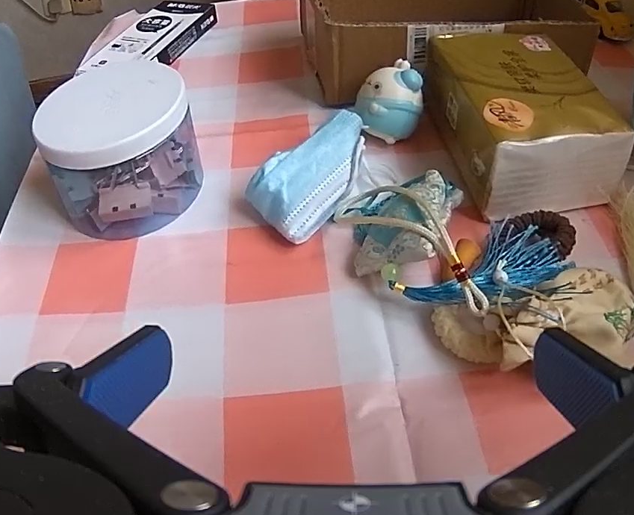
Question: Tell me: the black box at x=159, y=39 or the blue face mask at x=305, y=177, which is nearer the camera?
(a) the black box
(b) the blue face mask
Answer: b

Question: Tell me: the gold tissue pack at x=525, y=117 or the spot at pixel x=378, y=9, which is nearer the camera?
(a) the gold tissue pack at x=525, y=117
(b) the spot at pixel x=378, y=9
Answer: a

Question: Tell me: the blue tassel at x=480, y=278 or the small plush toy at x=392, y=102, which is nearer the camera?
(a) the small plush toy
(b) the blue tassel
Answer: b

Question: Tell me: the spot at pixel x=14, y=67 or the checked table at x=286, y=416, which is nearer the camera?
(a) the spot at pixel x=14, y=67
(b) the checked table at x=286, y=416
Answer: b

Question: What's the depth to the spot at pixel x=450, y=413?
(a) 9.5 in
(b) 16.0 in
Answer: a

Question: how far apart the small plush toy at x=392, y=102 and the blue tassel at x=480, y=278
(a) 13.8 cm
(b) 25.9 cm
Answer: a

